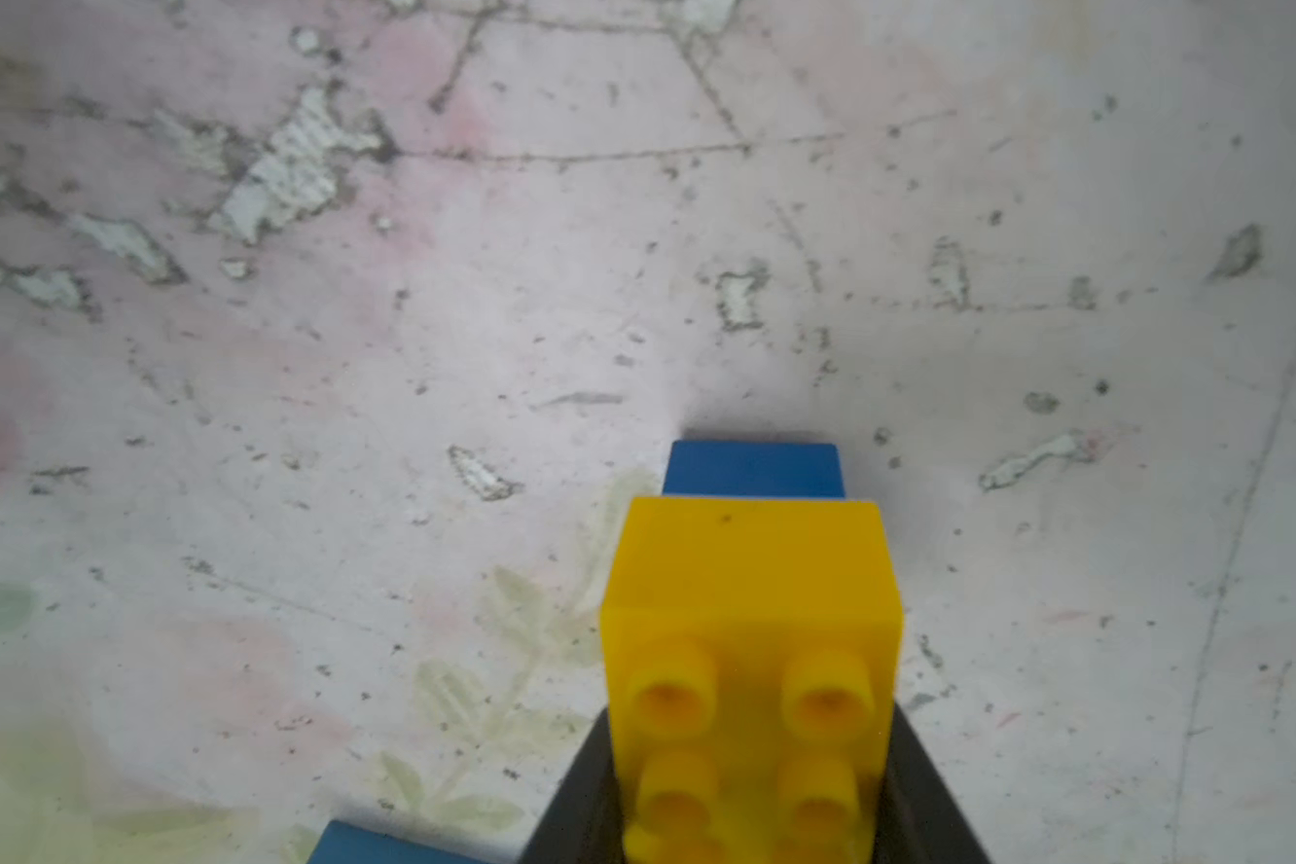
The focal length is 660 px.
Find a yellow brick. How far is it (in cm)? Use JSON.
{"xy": [749, 601], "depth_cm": 7.1}
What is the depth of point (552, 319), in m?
0.121
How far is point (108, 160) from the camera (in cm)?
11.1
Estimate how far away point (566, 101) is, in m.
0.108
